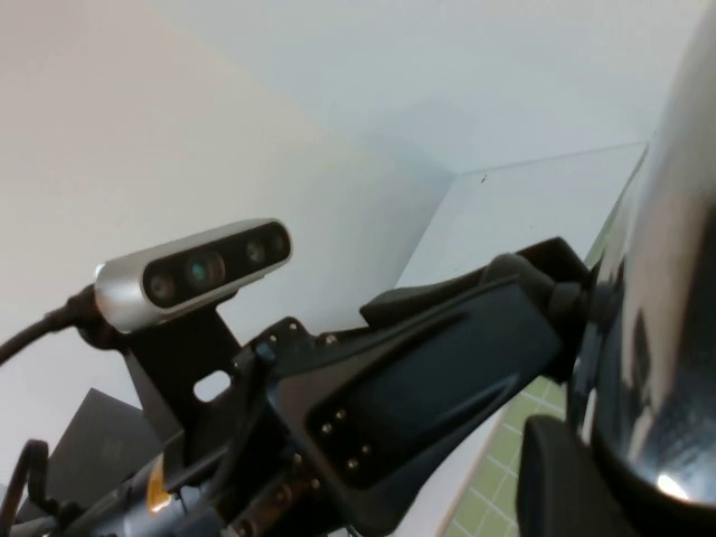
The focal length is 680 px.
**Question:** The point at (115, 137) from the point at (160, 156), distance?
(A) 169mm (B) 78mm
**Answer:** B

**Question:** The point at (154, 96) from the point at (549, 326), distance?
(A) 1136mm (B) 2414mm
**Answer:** A

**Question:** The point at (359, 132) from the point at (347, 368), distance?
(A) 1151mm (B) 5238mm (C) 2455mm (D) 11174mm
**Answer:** A

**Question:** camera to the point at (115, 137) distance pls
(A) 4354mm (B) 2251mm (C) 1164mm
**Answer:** C

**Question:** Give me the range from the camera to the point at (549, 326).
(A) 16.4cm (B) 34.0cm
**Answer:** A

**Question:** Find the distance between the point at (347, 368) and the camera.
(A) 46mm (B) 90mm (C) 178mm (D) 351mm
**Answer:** C

